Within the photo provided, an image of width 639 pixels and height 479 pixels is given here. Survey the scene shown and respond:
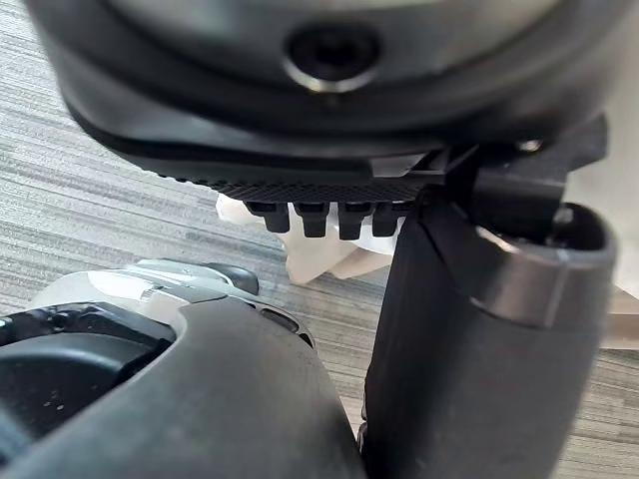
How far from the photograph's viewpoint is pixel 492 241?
44 millimetres

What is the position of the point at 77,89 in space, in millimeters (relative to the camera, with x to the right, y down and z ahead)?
(-42, -27, 48)

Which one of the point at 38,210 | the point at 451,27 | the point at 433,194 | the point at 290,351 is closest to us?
the point at 451,27

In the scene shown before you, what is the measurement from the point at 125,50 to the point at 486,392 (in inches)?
2.86

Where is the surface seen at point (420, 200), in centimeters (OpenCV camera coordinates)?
(1.9, -1.2, 6.6)

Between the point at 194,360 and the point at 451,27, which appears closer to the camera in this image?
the point at 451,27

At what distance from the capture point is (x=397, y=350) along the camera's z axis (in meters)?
0.061

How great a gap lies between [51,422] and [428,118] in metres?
0.082

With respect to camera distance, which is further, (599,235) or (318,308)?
(318,308)

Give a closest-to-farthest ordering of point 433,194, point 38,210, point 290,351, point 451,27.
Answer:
point 451,27, point 433,194, point 290,351, point 38,210

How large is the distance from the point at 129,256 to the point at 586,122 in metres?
0.670

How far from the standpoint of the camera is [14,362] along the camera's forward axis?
0.174 feet

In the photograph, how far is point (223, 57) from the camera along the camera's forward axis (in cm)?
4.2

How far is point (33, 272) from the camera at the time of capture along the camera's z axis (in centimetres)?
54.5

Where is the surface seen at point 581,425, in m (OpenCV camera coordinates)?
(0.615, 0.421, 0.727)

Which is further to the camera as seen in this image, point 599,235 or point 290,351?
point 290,351

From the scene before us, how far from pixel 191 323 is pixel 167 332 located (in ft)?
0.035

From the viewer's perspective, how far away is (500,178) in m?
0.048

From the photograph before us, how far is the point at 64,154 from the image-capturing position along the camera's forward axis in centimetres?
54.8

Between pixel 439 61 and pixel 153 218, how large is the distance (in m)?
0.642

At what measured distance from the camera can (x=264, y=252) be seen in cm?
60.1

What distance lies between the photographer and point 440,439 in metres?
0.049

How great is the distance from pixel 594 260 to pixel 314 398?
63 millimetres
